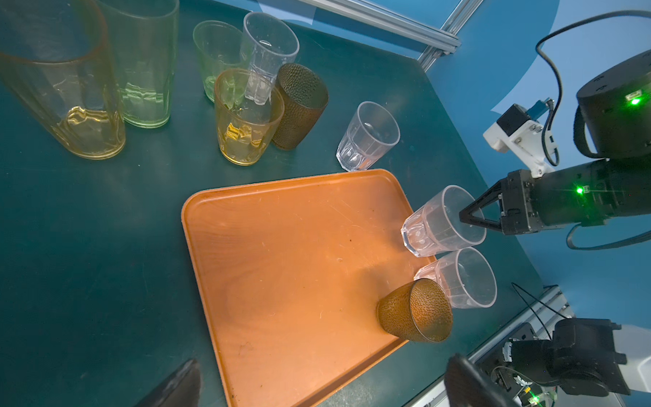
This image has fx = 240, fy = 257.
Prompt: How far does the camera sit from point (83, 128)? No need to be exact.
Response: approximately 24 cm

Prompt: camera to point (289, 226) longer than camera to point (535, 250)? True or false?
Response: false

Prompt: Checking: how far is point (217, 302) from my camera right now? No need to be exact.
Response: approximately 26 cm

Prompt: Quick check: how far is point (83, 128) from point (535, 250)? No need to be exact.
Response: approximately 89 cm

Prompt: Need to know the nearer one: point (222, 142) or point (350, 3).
Response: point (222, 142)

Prompt: Depth to point (191, 398), please. No need to be exact.
Response: approximately 8 cm

